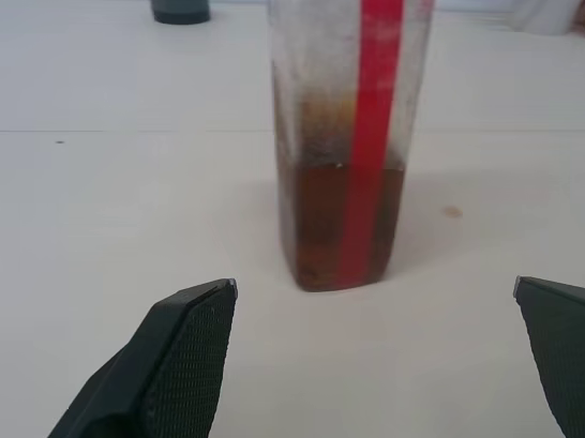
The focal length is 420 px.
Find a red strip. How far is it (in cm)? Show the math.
Position in the image: (358, 220)
Endpoints: (353, 140), (386, 143)
Apparent span = sqrt((386 - 353)^2 + (143 - 140)^2) = 33 px
Physical span ≈ 1.2 cm
Distance = focal length * physical span / apparent span = 420 * 1.2 / 33 = 15.3 cm
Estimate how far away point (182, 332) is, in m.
0.071
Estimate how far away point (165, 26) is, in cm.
44.9
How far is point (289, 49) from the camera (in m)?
0.126
